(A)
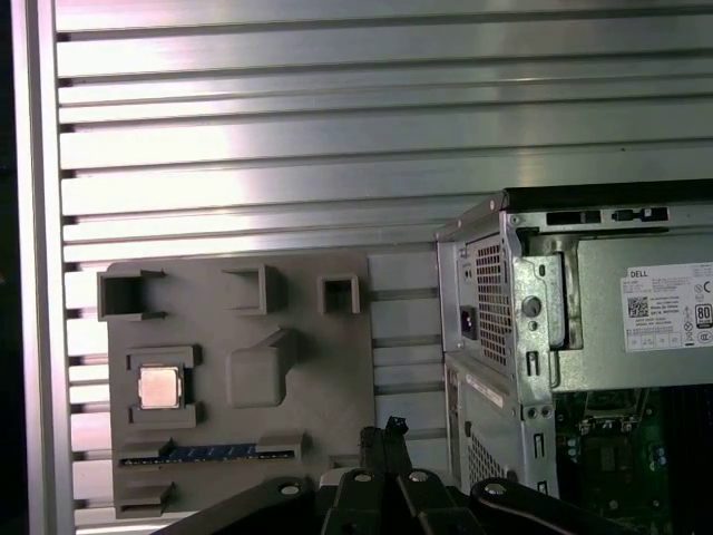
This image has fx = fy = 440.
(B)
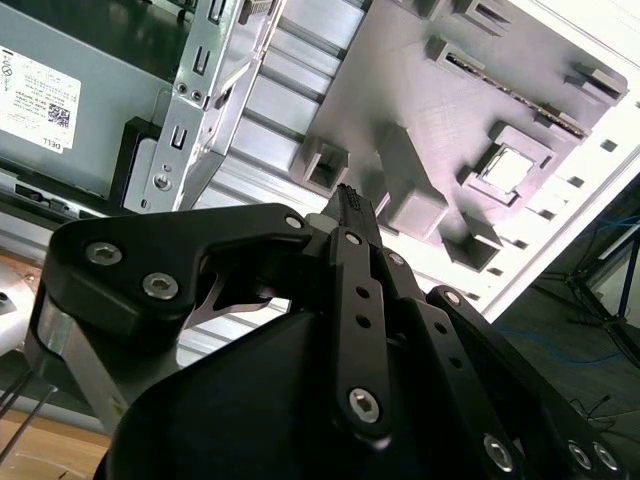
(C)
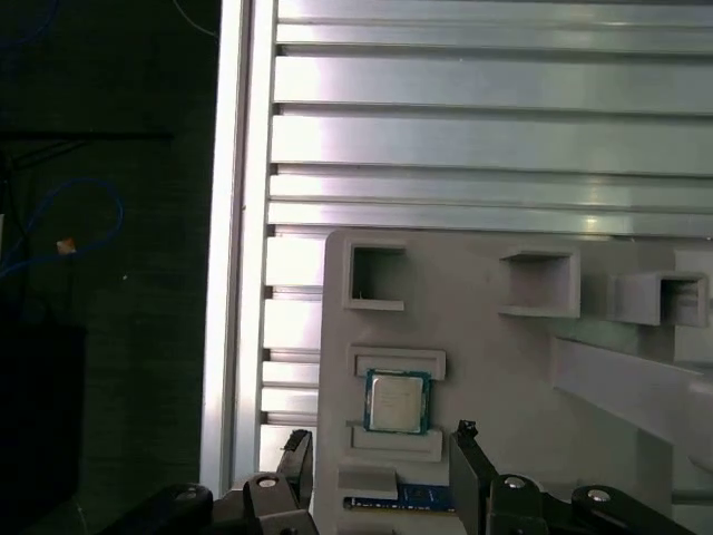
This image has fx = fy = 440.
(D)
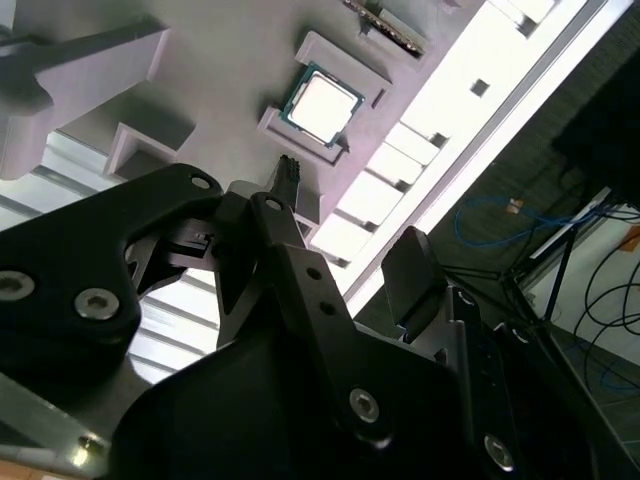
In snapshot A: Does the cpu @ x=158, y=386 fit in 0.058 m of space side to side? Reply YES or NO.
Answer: YES
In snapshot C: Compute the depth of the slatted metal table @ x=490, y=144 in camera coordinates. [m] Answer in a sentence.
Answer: The depth is 0.285 m.
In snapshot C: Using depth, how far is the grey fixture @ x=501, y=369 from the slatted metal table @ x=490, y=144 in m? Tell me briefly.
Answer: Best guess: 0.143 m.
